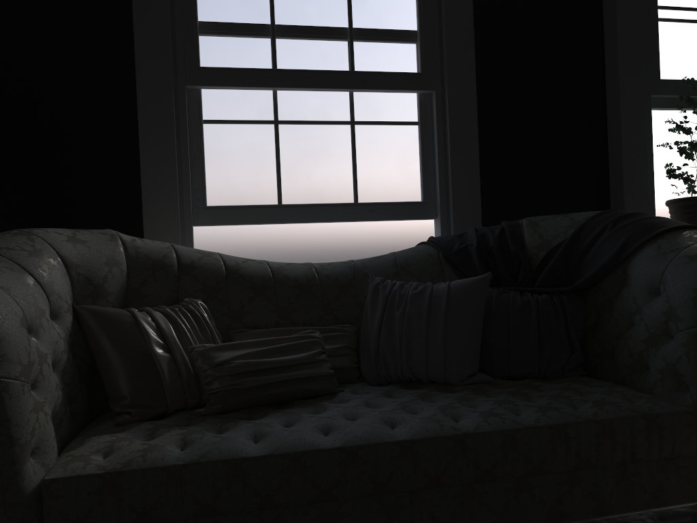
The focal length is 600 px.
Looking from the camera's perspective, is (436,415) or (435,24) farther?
(435,24)

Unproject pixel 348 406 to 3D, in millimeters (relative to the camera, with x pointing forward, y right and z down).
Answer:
(2070, 1, 455)

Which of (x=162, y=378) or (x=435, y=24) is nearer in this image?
(x=162, y=378)

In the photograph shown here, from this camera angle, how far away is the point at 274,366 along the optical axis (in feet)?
7.02

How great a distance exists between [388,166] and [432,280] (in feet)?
3.06

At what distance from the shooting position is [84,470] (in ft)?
5.28

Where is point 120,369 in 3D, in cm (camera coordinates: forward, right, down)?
(206, -78, 33)

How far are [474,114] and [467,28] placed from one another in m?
0.48

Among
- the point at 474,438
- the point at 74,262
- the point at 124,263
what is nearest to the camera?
the point at 474,438

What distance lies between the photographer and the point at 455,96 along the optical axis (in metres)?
3.41

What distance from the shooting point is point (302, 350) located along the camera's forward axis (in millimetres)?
2278

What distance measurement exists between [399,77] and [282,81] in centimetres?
66

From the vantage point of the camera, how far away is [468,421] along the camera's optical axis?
6.22 ft

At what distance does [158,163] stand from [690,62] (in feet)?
10.8

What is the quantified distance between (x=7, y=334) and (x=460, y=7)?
290 cm

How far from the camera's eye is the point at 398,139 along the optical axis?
136 inches

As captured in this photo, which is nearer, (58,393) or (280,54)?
(58,393)

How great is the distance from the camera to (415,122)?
11.4ft

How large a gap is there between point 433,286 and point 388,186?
41.9 inches

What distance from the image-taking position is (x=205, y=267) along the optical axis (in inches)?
102

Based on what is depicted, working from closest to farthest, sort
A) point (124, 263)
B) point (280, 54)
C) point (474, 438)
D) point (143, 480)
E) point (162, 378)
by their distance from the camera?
point (143, 480)
point (474, 438)
point (162, 378)
point (124, 263)
point (280, 54)

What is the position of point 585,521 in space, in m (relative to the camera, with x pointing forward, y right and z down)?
(0.85, 0.33, 0.35)

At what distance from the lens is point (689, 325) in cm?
203
